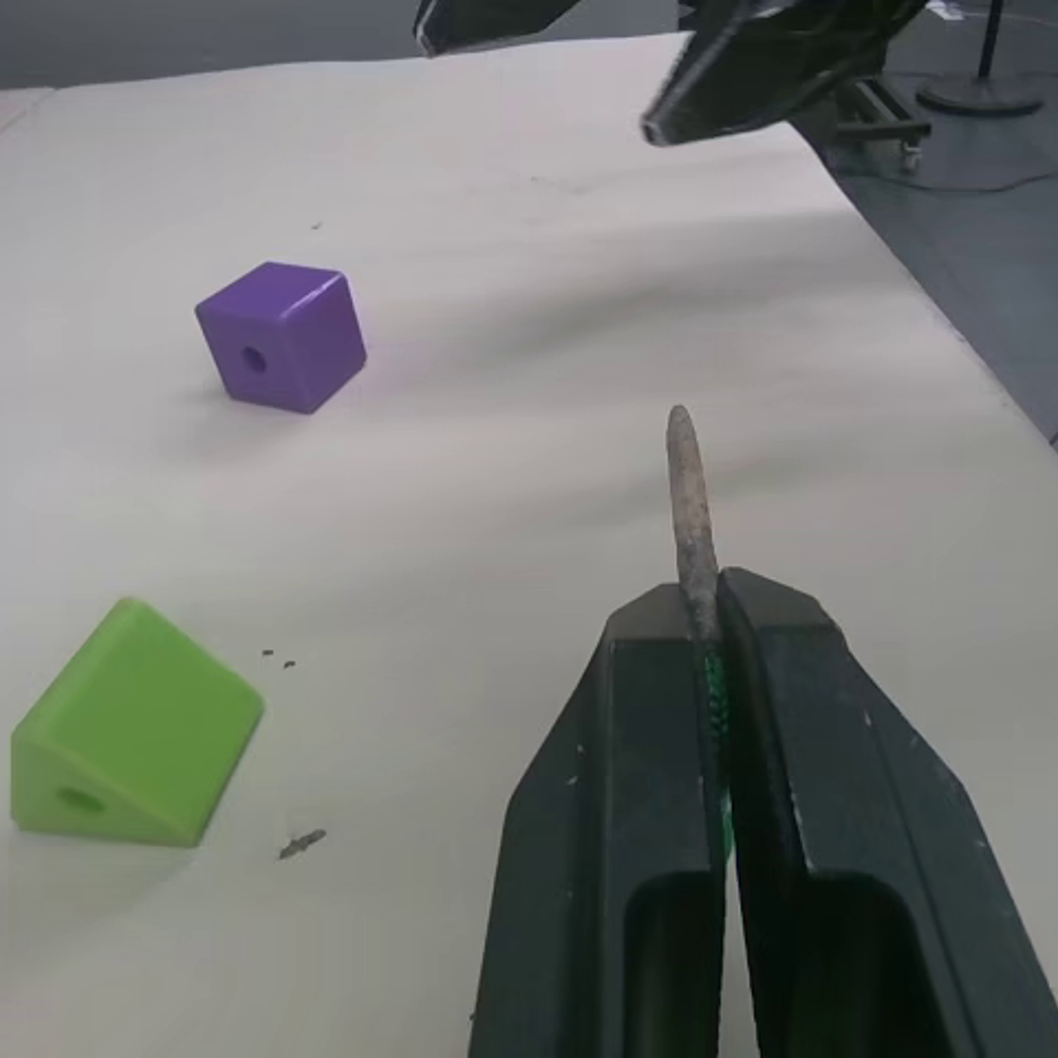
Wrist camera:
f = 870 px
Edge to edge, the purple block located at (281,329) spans 0.039 metres.
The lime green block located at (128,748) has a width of 0.032 metres.
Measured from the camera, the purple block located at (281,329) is 0.218 metres away.
